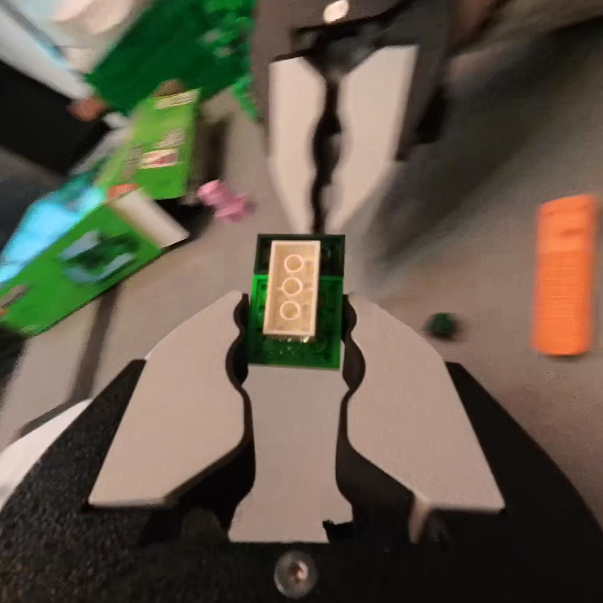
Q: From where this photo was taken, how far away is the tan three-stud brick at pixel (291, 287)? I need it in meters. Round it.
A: ~0.12 m.
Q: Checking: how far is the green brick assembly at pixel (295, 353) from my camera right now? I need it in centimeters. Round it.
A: ~12 cm.
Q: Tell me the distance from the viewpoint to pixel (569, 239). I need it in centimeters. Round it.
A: ~16 cm.
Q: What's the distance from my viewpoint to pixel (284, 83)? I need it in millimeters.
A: ~179 mm.
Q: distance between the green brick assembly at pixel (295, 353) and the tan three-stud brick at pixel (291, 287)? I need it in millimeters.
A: ~22 mm.
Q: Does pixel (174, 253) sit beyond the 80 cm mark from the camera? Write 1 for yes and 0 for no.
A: 0
